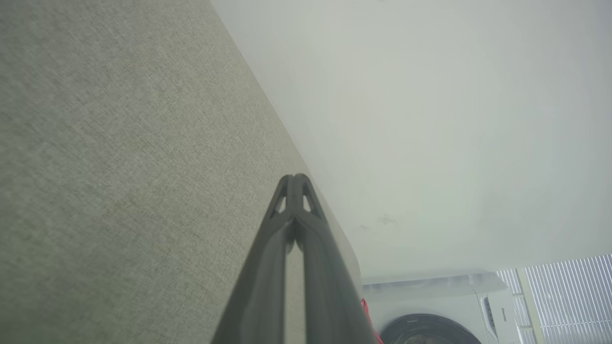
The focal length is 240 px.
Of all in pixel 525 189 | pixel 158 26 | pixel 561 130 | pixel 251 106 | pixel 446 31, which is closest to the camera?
pixel 158 26

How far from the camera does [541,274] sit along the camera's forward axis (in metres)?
1.054

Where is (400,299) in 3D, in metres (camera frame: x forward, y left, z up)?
(1.103, -0.463, -0.655)

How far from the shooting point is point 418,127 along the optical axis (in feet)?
2.134

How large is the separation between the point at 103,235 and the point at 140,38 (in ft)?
0.513

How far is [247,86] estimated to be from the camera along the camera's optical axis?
34.0cm

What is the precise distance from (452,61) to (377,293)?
109.0cm

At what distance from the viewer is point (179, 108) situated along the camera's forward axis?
20.5cm

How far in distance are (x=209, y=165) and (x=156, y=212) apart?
0.068 m

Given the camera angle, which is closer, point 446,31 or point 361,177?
point 446,31

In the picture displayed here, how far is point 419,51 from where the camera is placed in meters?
0.532

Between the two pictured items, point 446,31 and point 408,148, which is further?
point 408,148

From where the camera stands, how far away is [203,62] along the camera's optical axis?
0.842 feet

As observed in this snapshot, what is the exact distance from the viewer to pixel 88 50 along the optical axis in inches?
5.77

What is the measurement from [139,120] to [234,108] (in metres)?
0.129

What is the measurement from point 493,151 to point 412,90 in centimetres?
33.6

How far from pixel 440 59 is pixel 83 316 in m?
0.685

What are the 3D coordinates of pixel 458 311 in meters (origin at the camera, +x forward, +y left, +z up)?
(0.968, -0.661, -0.636)

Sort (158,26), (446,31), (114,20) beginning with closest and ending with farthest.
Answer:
(114,20) → (158,26) → (446,31)

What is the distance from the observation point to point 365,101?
61.9 cm

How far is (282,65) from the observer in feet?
1.918

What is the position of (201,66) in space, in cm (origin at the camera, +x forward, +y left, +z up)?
(25.1, 11.0, 10.4)

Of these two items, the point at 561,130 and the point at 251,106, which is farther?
the point at 561,130
